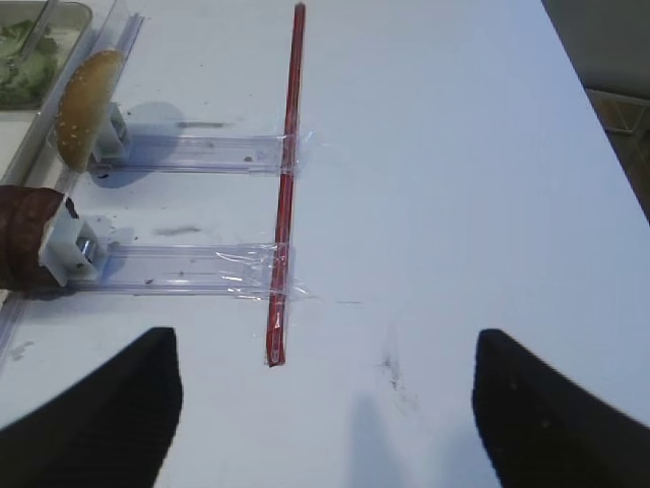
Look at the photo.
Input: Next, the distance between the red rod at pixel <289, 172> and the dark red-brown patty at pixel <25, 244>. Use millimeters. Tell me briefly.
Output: I'd say 186 millimeters.
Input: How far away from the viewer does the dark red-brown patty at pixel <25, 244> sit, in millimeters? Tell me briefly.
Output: Close to 284 millimeters.
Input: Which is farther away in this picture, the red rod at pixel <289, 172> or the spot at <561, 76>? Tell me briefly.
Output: The spot at <561, 76> is deeper.
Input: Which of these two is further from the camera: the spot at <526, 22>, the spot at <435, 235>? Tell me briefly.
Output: The more distant is the spot at <526, 22>.
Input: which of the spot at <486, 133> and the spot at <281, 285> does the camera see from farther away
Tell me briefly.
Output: The spot at <486, 133> is further away.
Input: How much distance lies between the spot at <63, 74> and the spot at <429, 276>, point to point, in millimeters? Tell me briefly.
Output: I get 347 millimeters.
